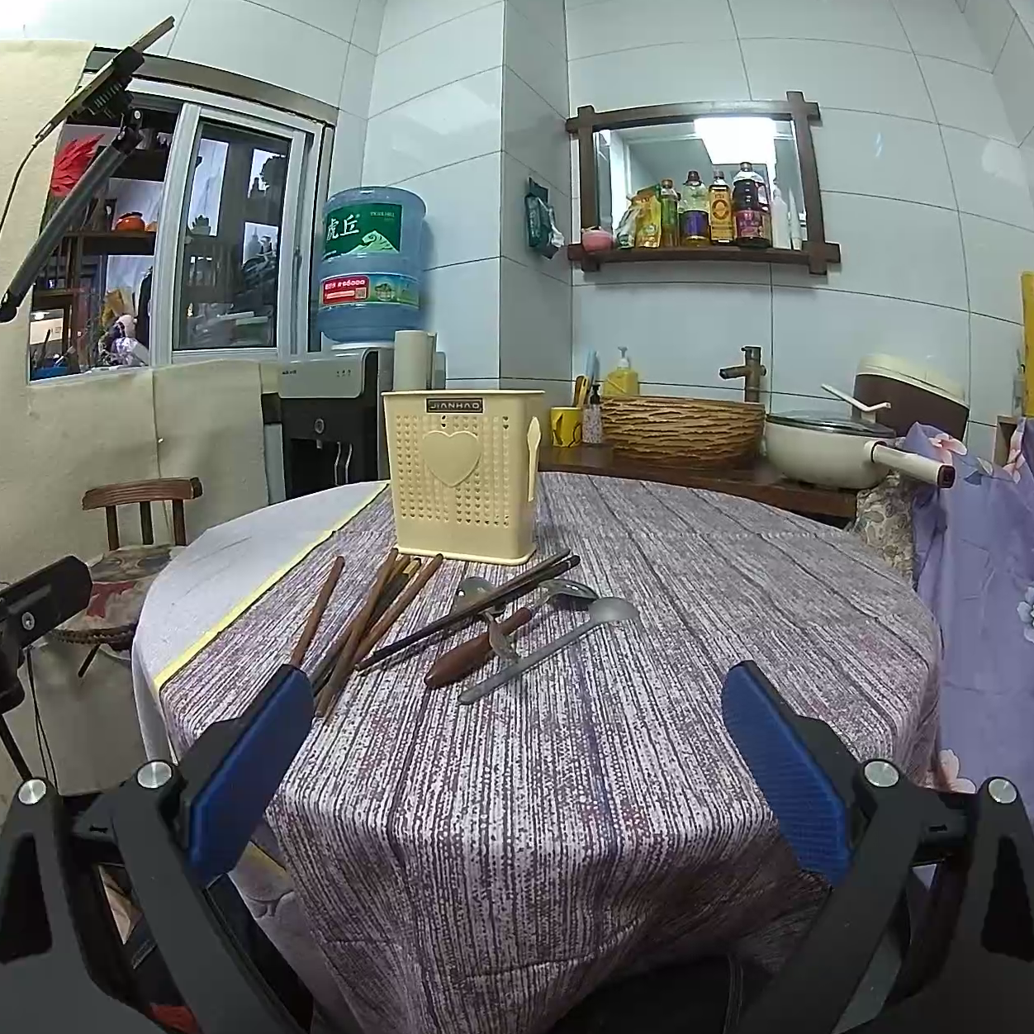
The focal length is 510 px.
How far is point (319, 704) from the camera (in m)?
0.24
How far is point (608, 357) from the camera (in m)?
1.40
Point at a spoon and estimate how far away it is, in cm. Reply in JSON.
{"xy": [608, 609], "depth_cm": 35.7}
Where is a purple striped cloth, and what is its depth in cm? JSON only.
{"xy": [566, 832], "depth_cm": 16.6}
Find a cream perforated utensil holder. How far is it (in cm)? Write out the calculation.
Location: (462, 452)
Endpoints: (391, 477), (536, 477)
Apparent size = 536 - 391 = 145 px
Physical size ≈ 13.6 cm
Depth = focal length × physical size / apparent size = 510 × 13.6 / 145 = 47.8 cm
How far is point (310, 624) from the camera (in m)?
0.32
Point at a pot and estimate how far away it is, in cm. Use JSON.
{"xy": [833, 452], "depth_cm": 76.6}
